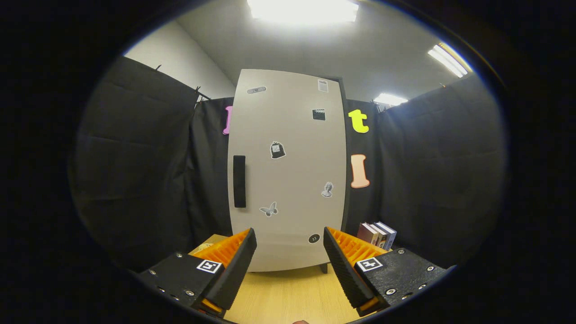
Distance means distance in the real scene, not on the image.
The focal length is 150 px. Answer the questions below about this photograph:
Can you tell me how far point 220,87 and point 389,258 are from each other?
262.6 cm

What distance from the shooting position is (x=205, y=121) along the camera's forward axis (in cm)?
111.3

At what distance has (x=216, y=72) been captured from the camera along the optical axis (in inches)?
63.24

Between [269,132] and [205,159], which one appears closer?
[269,132]

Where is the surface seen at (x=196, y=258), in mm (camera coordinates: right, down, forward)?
(-67, 73, 67)

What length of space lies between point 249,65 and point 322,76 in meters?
2.298

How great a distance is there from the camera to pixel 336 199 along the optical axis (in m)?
0.401

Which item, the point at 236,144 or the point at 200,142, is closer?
the point at 236,144

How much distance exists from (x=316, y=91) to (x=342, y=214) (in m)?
0.433

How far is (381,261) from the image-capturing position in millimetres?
62

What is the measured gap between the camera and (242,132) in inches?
12.89

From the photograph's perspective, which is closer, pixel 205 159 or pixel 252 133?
pixel 252 133

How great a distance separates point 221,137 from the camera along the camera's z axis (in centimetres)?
111.1

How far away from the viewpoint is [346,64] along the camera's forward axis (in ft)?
5.304

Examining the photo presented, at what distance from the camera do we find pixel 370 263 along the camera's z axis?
63mm

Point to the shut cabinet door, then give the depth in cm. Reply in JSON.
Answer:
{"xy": [288, 171], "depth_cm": 36.2}

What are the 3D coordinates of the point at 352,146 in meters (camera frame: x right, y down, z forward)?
(0.492, -0.202, 1.132)

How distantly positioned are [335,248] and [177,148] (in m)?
1.295
